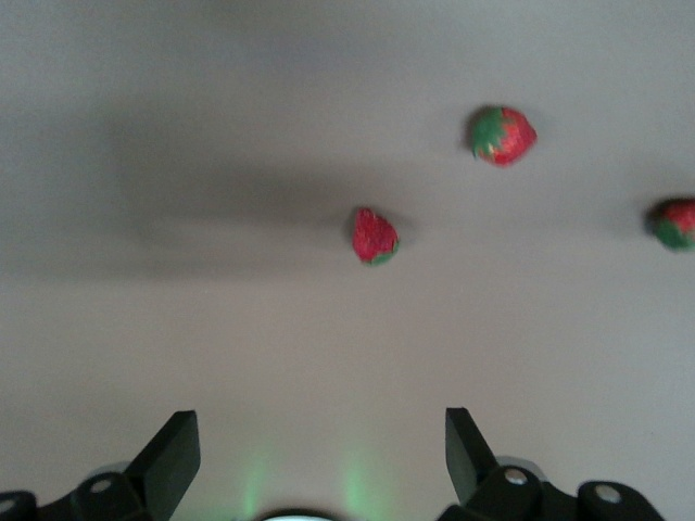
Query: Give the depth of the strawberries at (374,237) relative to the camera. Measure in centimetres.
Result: The strawberries at (374,237) sits about 26.9 centimetres away.
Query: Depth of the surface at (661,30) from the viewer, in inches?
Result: I'd estimate 8.2 inches.
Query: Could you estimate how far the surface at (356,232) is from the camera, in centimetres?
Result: Close to 27.3 centimetres.
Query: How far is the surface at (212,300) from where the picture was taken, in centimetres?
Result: It's roughly 32.2 centimetres from the lens.
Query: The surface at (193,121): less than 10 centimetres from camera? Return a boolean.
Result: false
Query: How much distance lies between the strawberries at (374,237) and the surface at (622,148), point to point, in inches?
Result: About 6.2 inches, straight-line.
